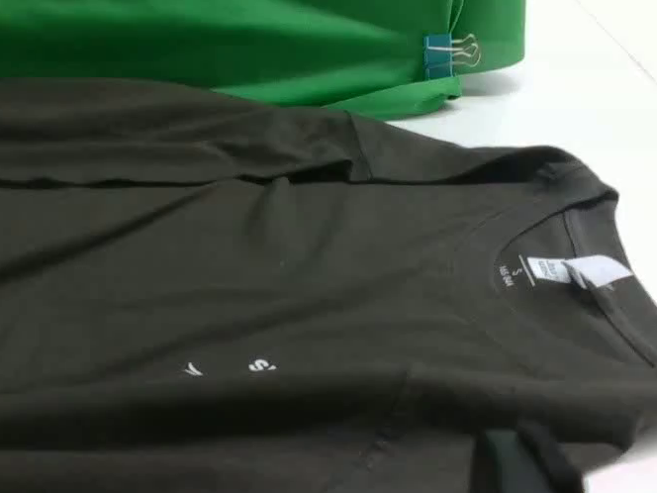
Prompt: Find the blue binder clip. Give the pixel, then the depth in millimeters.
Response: [450, 55], 675 mm

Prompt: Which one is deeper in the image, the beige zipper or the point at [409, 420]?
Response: There isn't a beige zipper in this view.

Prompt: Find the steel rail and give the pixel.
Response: I can't tell, because I don't see any steel rail.

